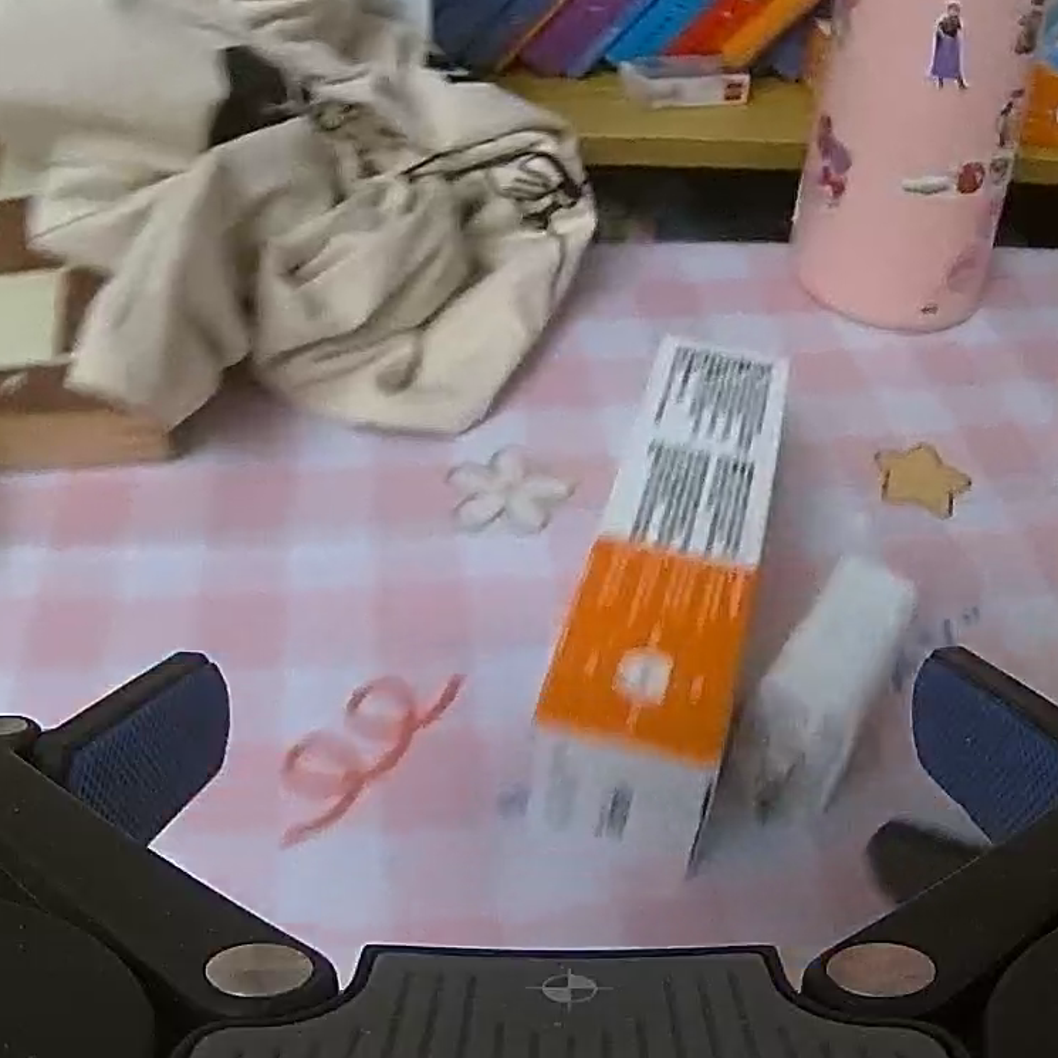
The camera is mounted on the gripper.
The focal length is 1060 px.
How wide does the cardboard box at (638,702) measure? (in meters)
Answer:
0.039m
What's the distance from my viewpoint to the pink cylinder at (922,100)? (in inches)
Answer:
14.4in
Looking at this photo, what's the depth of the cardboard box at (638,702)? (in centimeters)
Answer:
21.6cm
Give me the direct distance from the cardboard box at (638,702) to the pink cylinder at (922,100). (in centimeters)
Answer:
25.6cm
